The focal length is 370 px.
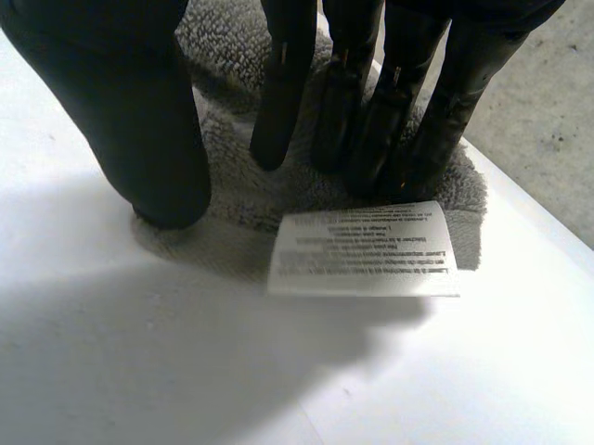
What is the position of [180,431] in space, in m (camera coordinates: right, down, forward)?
(-0.068, 0.128, 0.219)

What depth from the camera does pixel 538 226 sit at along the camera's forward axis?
46.9cm

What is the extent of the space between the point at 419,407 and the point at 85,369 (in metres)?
0.232

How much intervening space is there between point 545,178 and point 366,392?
0.424 meters

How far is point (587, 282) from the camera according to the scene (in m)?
0.424

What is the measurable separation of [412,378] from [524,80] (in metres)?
0.457

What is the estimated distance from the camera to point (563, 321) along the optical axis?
37.0 centimetres

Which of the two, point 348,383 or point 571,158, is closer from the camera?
point 348,383

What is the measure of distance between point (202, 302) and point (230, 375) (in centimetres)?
5.7

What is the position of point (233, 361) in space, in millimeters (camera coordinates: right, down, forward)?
(-42, 99, 254)

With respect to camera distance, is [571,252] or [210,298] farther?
[571,252]

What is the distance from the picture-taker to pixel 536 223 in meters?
0.471

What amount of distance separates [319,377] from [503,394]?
0.524 feet

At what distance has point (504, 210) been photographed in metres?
0.469

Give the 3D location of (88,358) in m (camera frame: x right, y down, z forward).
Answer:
(-0.130, 0.088, 0.229)

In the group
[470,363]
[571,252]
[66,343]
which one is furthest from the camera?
[571,252]

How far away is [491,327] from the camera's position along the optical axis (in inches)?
13.29

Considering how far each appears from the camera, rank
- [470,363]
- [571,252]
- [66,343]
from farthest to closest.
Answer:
[571,252]
[470,363]
[66,343]

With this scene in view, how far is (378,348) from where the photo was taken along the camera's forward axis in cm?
29.2

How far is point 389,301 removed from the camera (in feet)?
1.061

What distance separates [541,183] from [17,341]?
0.605 m

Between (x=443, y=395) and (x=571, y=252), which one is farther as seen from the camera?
(x=571, y=252)

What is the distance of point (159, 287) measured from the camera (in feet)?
0.887
